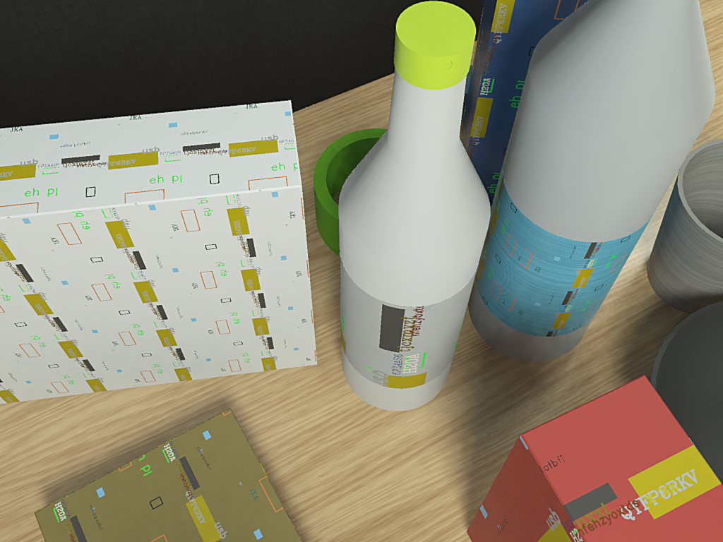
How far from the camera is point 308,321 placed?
1.629 feet

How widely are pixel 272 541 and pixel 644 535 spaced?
22.7 centimetres

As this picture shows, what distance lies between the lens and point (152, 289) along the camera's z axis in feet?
1.44

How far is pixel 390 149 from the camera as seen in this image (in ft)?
1.15

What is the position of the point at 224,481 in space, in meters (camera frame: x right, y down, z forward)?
(-0.083, 0.128, 0.483)

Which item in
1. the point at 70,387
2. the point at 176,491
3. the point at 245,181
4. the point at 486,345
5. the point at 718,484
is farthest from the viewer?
the point at 486,345

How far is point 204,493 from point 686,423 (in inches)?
12.50

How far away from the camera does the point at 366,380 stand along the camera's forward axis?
20.10 inches

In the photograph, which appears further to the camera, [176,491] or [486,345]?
[486,345]

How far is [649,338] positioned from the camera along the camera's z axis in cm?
56.9

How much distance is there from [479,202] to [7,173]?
8.85 inches

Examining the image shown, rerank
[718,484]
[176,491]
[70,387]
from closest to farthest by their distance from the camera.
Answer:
1. [718,484]
2. [176,491]
3. [70,387]

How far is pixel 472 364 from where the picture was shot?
1.826 feet

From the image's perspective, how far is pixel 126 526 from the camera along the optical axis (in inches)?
18.43

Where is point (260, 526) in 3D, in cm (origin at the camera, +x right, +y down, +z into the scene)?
(-6.0, 15.1, 46.9)

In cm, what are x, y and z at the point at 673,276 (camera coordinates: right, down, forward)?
(21.7, 0.4, 55.3)

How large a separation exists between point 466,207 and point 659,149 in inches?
3.56

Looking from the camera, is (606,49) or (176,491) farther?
(176,491)

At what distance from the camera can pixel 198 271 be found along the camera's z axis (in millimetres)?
428

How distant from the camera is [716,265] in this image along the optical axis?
0.51 m

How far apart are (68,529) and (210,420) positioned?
0.10m

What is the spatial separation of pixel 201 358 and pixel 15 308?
12.6 cm

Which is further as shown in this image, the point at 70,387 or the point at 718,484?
the point at 70,387
